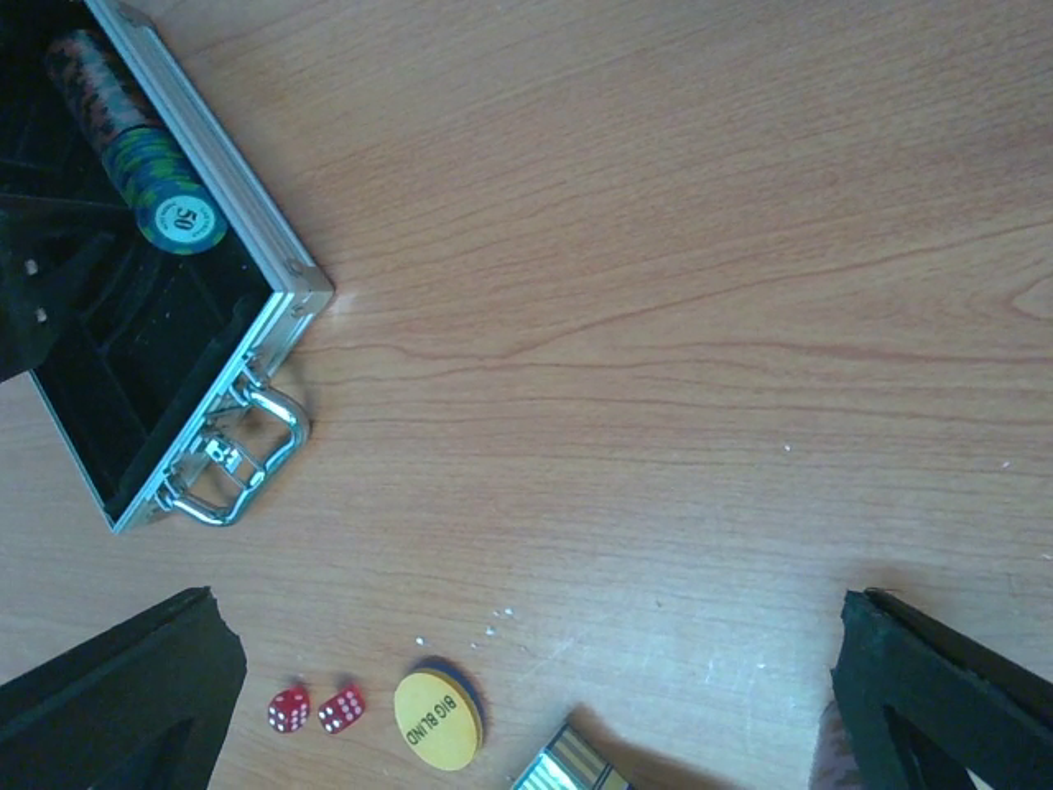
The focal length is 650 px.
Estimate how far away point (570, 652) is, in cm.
26.4
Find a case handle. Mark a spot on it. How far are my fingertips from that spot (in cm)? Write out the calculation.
Where the fingertips would meet: pixel (534, 622), depth ≈ 9.5 cm
Case handle: pixel (218, 445), depth ≈ 32.3 cm
Forward = object depth − fingertip depth = 32.3 − 9.5 = 22.8 cm
Right of the fingertips ≈ -15.7 cm
Down from the fingertips ≈ -0.8 cm
Total distance = √(forward² + right² + down²) = √(22.8² + (-15.7)² + (-0.8)²) = 27.7 cm
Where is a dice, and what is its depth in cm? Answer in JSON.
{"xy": [290, 706], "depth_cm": 34.2}
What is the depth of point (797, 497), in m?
0.212
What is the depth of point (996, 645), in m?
0.189
